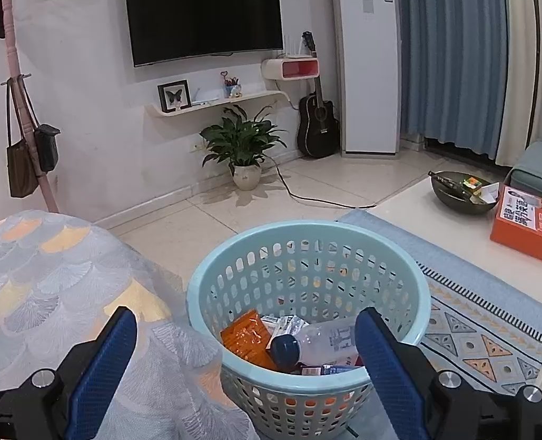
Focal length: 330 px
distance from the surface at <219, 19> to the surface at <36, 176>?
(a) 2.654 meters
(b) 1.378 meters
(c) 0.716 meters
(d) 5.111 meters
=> (b)
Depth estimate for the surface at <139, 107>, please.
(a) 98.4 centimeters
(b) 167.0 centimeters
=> (b)
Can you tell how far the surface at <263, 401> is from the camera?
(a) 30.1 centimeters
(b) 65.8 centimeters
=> (a)
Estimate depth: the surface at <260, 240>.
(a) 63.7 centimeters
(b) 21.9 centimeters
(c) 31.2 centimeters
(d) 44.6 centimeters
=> (d)
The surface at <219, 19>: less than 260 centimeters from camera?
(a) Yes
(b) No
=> (a)
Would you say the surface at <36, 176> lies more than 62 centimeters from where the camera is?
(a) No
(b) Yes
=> (b)
